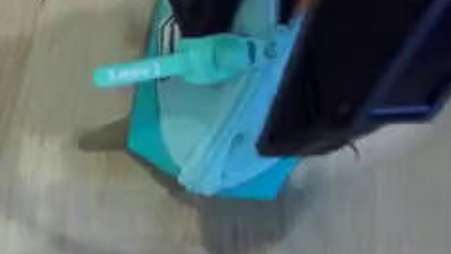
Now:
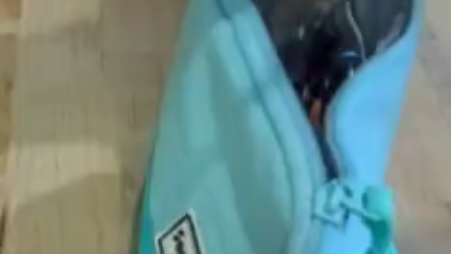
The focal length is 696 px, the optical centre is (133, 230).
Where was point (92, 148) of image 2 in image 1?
out of view
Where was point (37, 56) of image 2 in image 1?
out of view
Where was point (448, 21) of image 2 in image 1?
out of view
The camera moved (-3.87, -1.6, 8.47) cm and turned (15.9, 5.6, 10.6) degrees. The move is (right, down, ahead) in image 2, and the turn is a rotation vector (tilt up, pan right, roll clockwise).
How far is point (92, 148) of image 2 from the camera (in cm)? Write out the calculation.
In image 1: out of view, so can't triangulate
Depth ~ 33.5 cm
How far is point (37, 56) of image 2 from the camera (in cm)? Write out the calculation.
In image 1: out of view, so can't triangulate
Depth ~ 37.3 cm
